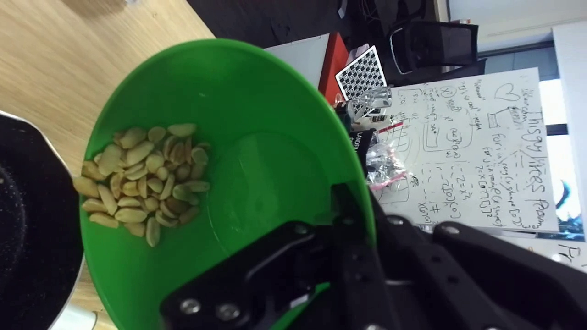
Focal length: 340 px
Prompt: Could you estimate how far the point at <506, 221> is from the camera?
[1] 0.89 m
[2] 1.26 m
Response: 2

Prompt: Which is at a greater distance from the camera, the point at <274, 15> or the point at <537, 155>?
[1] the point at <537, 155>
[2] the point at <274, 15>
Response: 2

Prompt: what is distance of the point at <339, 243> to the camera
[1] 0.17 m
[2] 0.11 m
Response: 2

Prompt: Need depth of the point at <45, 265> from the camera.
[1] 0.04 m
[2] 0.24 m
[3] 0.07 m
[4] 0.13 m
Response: 2

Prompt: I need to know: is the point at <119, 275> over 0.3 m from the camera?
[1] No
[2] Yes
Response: 1

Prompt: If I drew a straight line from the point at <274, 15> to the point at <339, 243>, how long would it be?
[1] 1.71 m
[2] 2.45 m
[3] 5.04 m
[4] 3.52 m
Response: 2

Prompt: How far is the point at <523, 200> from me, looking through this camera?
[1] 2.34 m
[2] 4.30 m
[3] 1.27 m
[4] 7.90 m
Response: 3

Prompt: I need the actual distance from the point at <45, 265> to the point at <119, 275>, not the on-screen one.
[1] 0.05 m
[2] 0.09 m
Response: 2

